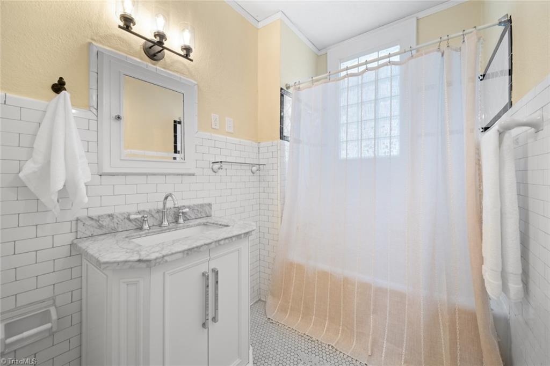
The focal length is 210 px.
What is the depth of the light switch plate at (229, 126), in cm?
174.8
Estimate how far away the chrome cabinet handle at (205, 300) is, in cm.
99.8
